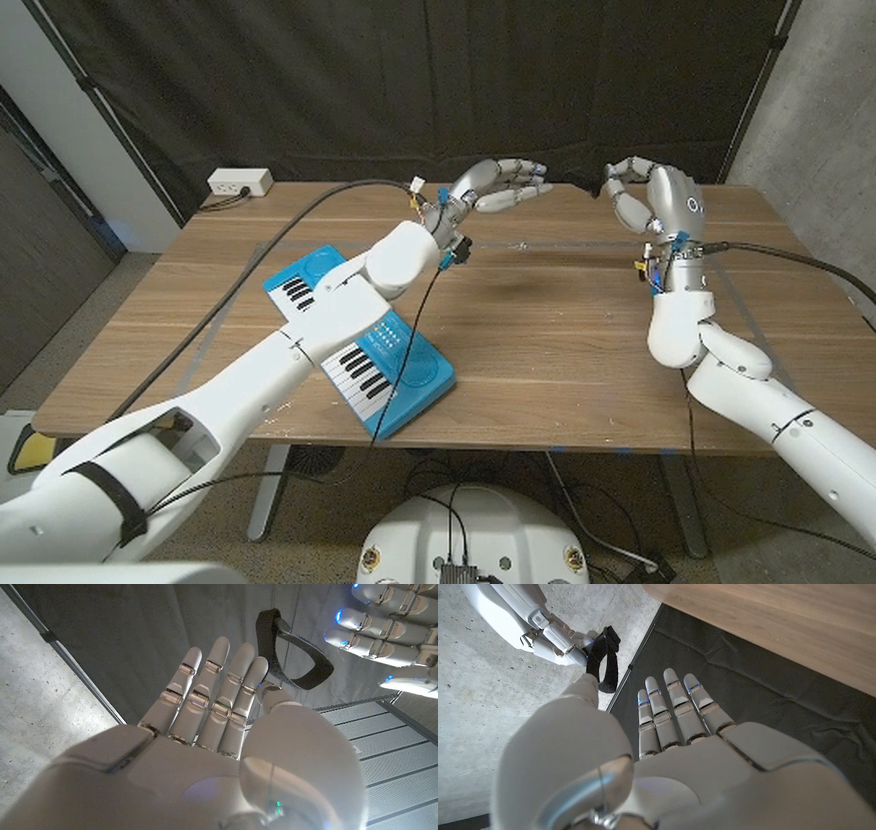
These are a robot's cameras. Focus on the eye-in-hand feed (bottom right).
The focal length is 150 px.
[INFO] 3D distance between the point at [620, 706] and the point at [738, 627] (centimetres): 63
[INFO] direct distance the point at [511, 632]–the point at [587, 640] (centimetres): 9
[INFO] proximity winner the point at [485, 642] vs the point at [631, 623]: point at [485, 642]
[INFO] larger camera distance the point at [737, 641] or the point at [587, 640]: point at [737, 641]
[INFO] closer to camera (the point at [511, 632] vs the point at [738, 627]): point at [511, 632]
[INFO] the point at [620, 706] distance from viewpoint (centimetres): 85
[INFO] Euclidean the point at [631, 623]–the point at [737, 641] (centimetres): 54
